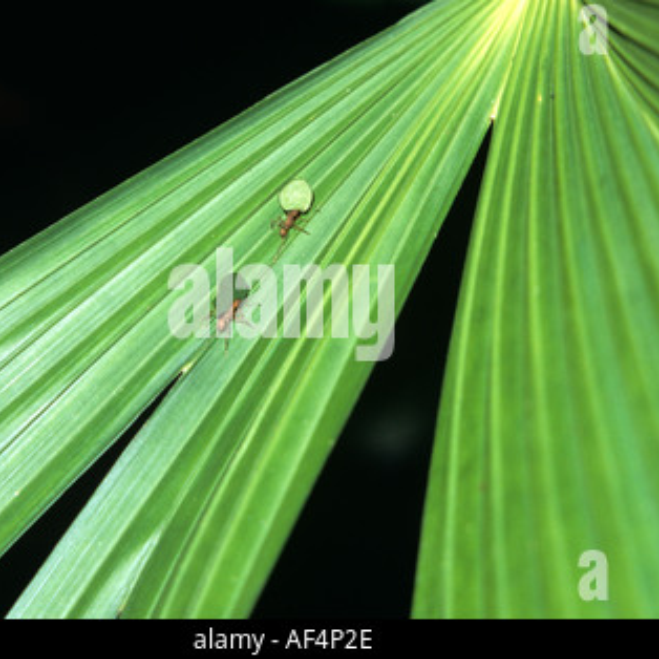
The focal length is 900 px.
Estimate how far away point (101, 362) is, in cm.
17.3
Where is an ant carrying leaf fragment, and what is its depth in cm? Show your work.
Location: (292, 210)
Endpoints: (271, 265), (301, 179)
Apparent span = sqrt((301 - 271)^2 + (265 - 179)^2) = 91 px
Actual span: about 1.8 cm
Distance = focal length * actual span / apparent span = 900 * 1.8 / 91 = 17.8 cm
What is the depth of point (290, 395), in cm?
15.5
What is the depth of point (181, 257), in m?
0.179
